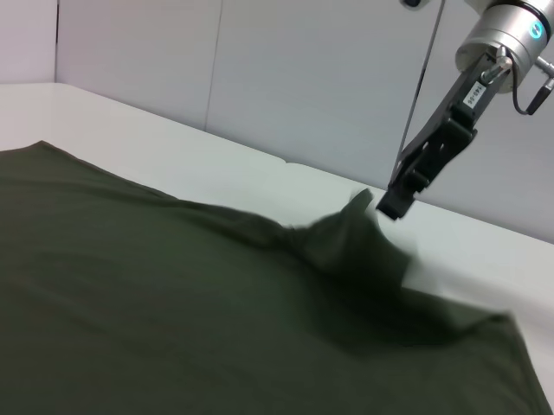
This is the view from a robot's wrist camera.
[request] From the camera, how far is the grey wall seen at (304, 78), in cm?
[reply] Roughly 91.5 cm.
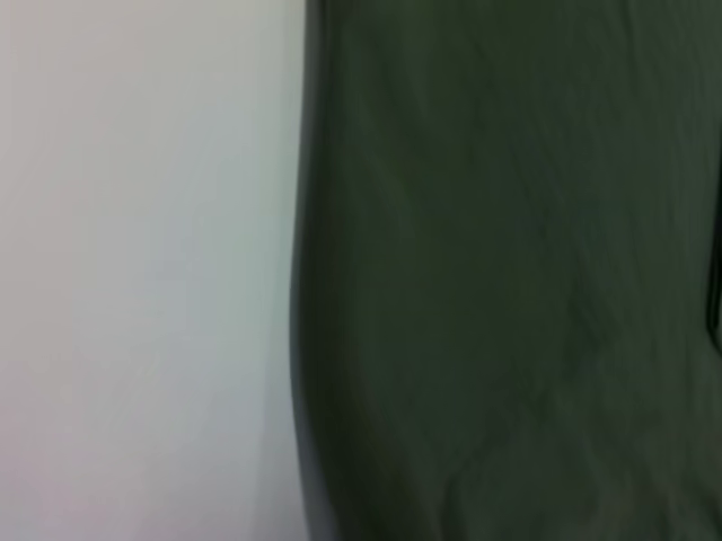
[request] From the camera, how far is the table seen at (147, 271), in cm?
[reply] Roughly 16.2 cm.
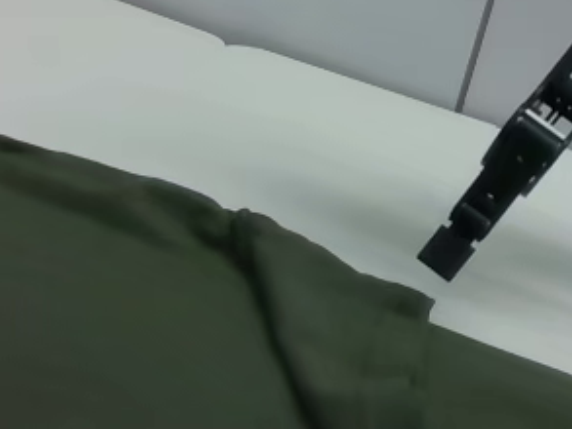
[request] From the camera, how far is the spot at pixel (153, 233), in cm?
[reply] Roughly 56.3 cm.
